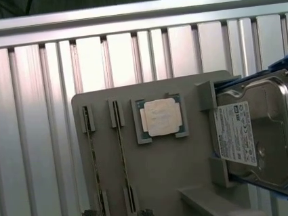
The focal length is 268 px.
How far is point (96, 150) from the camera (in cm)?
33.7
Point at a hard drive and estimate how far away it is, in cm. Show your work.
Position in the image: (259, 135)
Endpoints: (250, 78), (280, 191)
Apparent size = √((280 - 250)² + (191 - 78)²) = 117 px
Physical size ≈ 10.2 cm
Depth = focal length · physical size / apparent size = 268 · 10.2 / 117 = 23.4 cm
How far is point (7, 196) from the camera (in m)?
0.35
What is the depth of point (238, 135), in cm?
27.1
